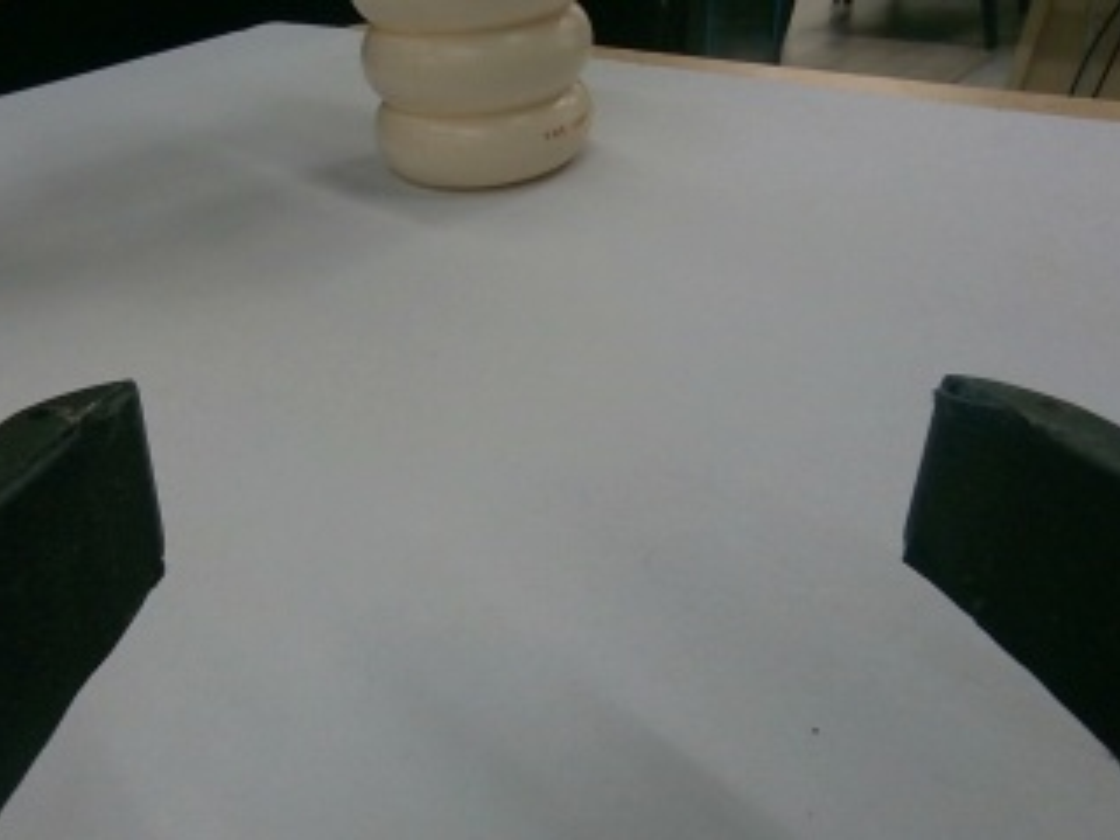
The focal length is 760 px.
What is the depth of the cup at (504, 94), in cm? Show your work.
True size ~ 9.2 cm
Endpoints: (376, 94), (586, 94)
Size in pixels = 586 - 376 = 210 px
Distance = focal length * true size / size in pixels = 760 * 9.2 / 210 = 33.3 cm
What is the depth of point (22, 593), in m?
0.067
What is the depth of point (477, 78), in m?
0.306
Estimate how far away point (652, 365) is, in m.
0.222
